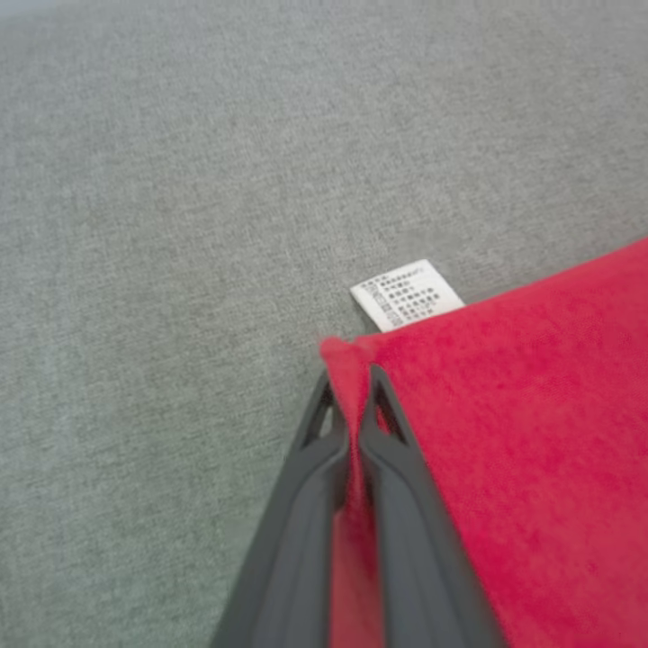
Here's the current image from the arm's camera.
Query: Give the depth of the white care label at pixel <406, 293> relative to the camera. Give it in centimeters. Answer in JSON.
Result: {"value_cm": 13.0}
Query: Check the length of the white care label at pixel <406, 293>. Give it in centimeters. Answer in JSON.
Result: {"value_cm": 2.7}
